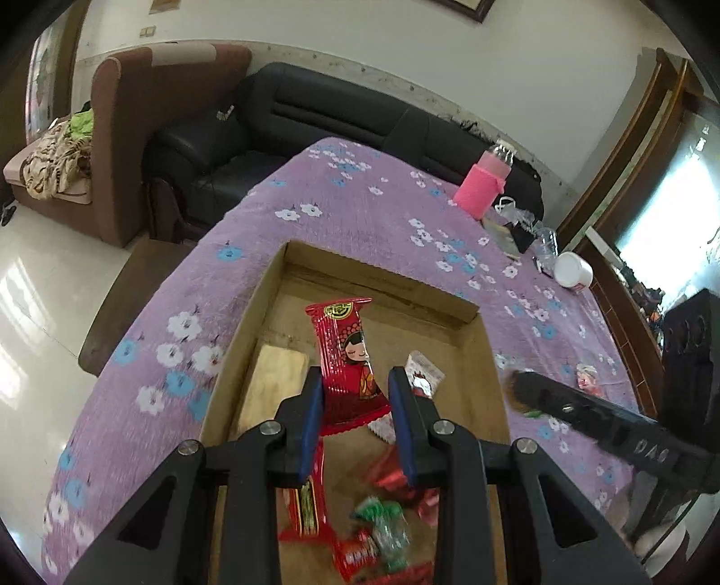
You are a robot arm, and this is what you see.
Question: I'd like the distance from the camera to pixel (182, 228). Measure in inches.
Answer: 40.3 inches

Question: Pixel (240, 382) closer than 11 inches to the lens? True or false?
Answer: true

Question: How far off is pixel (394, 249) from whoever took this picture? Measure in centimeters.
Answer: 33.8 centimeters

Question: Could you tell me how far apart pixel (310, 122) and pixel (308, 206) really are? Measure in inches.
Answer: 45.8 inches

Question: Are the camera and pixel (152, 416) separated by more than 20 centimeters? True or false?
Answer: false

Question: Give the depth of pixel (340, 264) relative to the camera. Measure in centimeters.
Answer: 23.8 centimeters

